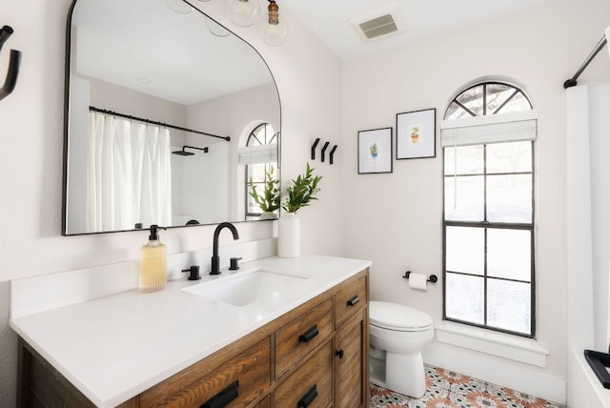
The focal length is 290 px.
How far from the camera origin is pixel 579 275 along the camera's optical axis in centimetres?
171

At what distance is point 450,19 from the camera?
2062 millimetres

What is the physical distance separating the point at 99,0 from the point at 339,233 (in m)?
2.14

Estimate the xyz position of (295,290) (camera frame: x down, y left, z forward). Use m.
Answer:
(0.34, 0.04, 1.14)

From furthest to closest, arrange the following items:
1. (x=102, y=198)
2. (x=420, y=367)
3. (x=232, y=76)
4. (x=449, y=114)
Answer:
(x=449, y=114)
(x=420, y=367)
(x=232, y=76)
(x=102, y=198)

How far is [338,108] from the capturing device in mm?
2635

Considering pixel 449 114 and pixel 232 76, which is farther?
pixel 449 114

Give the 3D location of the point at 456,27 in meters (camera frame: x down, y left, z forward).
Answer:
(-1.32, -1.13, 2.15)

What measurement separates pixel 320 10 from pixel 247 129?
1068 mm

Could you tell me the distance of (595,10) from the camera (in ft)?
5.81

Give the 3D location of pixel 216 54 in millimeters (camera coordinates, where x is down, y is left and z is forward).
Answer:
(-770, 455, 1484)

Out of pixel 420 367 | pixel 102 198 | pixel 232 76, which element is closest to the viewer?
pixel 102 198

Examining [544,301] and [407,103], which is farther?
[407,103]

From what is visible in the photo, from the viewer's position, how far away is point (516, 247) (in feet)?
6.72

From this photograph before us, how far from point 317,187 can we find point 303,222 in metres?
0.35

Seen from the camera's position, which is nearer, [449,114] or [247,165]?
[247,165]

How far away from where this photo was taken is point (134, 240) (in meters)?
1.13

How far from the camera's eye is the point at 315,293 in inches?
44.8

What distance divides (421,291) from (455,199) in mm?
764

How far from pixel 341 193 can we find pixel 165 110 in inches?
68.0

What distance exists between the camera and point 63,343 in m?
0.69

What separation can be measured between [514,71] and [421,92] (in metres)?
0.60

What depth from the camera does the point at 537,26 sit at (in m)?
1.92
